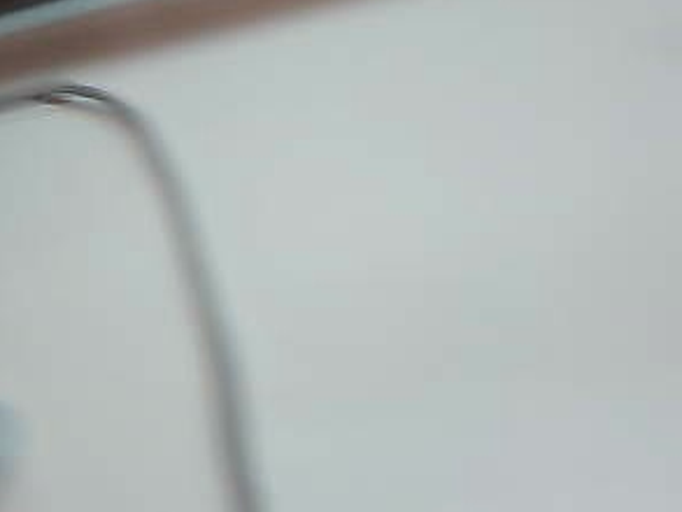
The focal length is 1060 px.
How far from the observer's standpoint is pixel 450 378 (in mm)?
340

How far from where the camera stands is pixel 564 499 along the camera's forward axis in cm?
29.1

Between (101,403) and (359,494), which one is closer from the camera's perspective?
(359,494)

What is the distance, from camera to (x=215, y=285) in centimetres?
42.0

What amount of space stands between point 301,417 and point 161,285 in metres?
0.11

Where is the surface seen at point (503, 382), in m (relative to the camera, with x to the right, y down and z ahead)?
(0.049, 0.038, 0.331)

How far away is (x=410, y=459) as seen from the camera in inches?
12.56

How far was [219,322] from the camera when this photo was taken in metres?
0.40

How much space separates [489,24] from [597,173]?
152 mm

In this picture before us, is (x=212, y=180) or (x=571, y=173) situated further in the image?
(x=212, y=180)

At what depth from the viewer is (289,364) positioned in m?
0.37

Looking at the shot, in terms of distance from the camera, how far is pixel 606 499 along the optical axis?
287 millimetres

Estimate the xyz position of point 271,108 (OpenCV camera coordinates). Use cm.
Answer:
(-3.5, -7.4, 52.8)

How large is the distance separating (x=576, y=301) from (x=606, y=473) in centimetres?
7.0

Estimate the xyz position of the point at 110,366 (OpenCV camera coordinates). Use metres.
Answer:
(-0.087, 0.041, 0.400)

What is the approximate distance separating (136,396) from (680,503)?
7.44 inches

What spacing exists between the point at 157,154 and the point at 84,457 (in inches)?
7.95

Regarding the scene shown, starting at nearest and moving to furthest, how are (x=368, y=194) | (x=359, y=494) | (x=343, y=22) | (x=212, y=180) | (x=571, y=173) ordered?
(x=359, y=494) < (x=571, y=173) < (x=368, y=194) < (x=212, y=180) < (x=343, y=22)

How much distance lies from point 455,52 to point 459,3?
55 mm

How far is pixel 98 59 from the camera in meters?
0.66

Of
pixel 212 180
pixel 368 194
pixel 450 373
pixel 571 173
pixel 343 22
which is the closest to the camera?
pixel 450 373

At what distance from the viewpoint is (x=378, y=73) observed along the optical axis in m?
0.52

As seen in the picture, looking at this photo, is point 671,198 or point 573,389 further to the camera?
point 671,198
